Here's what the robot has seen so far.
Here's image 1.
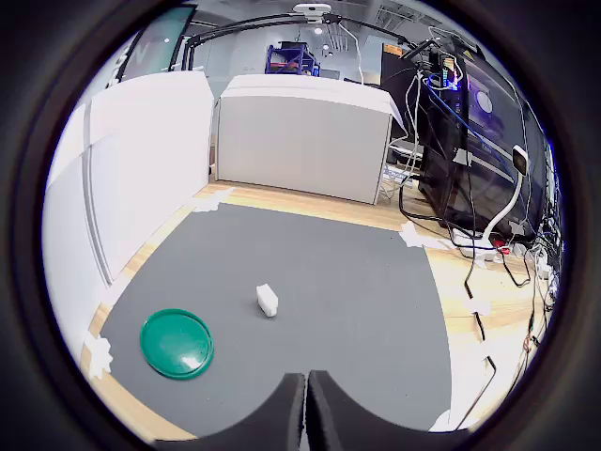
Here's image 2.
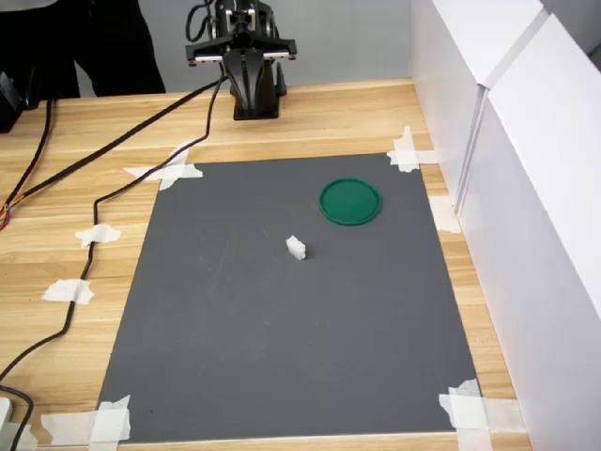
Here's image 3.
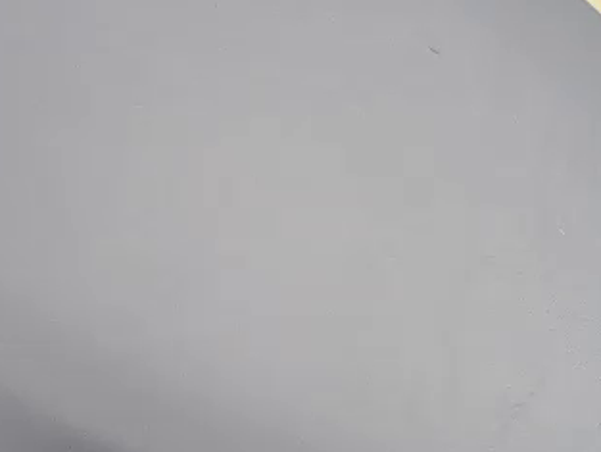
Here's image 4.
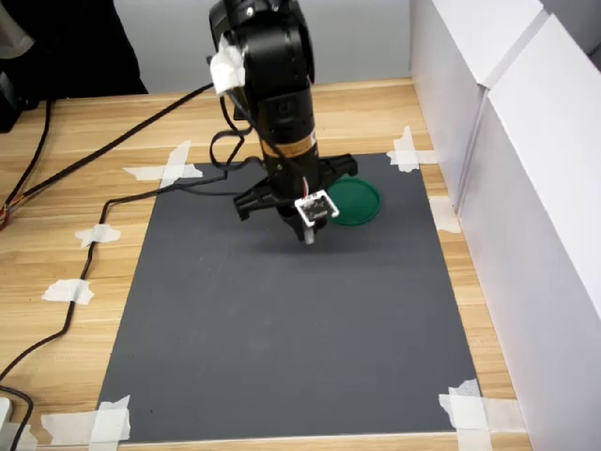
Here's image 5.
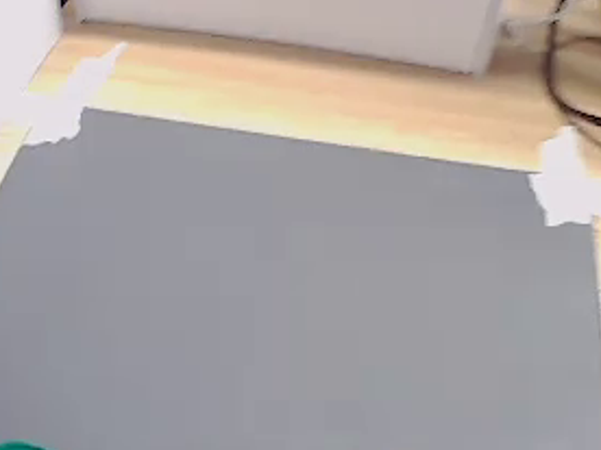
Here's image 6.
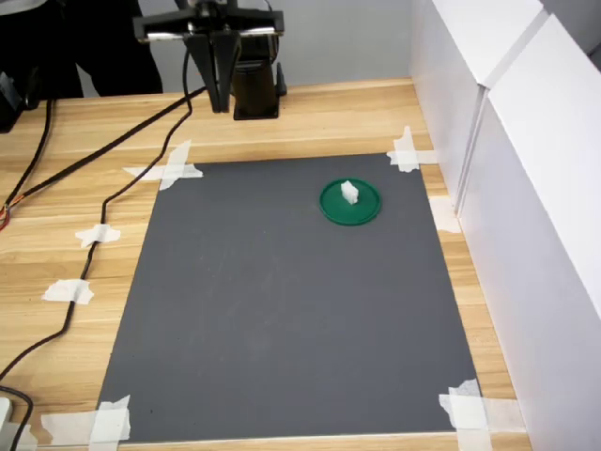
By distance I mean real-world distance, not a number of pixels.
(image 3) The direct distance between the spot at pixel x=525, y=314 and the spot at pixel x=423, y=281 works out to 1.3 in.
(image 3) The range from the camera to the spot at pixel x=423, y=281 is 4.8 in.
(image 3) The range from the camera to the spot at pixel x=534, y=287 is 5.0 in.
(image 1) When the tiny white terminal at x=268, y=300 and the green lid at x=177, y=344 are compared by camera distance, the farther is the tiny white terminal.
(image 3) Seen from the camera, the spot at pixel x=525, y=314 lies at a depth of 4.9 in.
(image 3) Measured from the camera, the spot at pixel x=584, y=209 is 5.2 in away.
